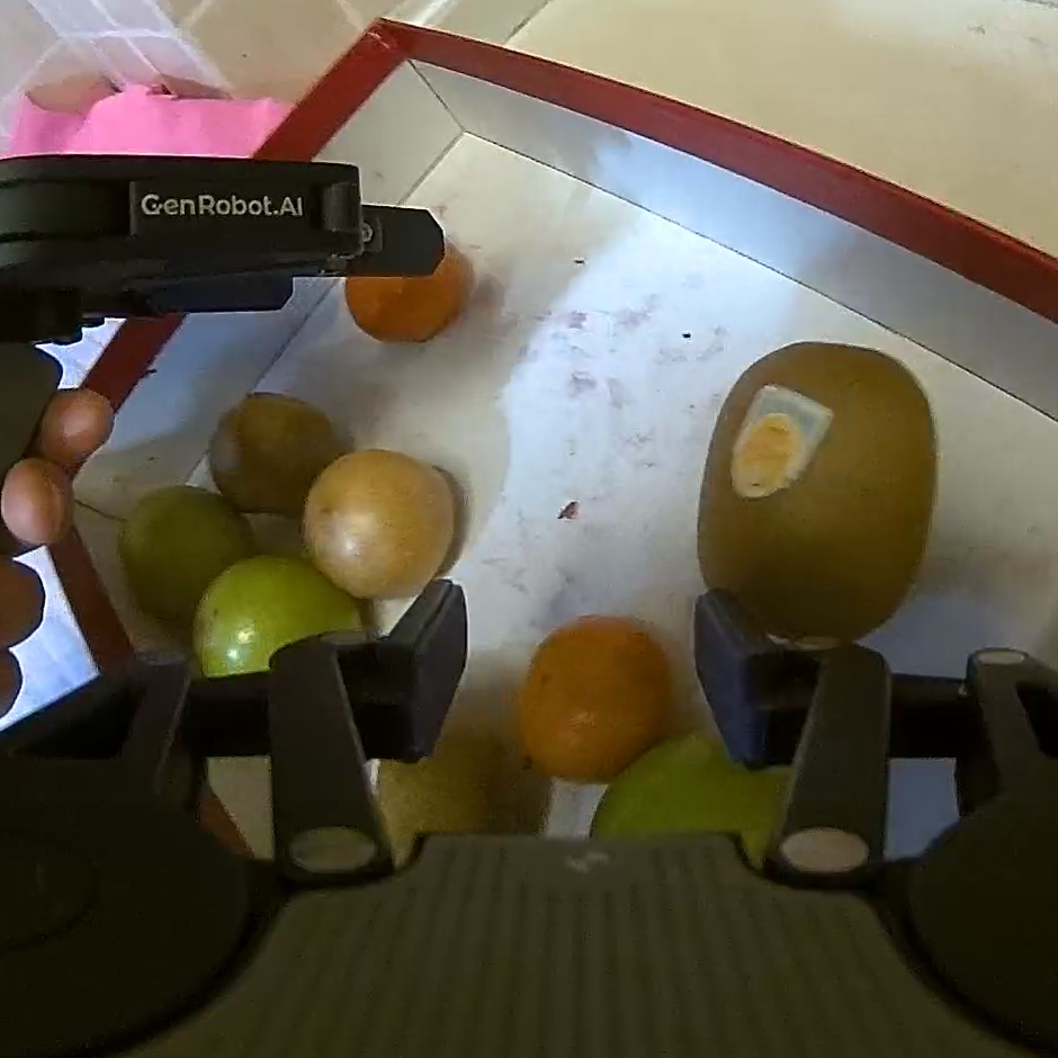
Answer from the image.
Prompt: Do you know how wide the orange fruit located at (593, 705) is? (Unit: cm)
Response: It measures about 3.5 centimetres.

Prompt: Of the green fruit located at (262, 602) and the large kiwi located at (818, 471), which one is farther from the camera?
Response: the green fruit

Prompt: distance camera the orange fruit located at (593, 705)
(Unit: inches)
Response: Around 7.0 inches.

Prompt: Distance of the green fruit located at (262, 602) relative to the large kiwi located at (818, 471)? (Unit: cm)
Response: roughly 15.3 centimetres

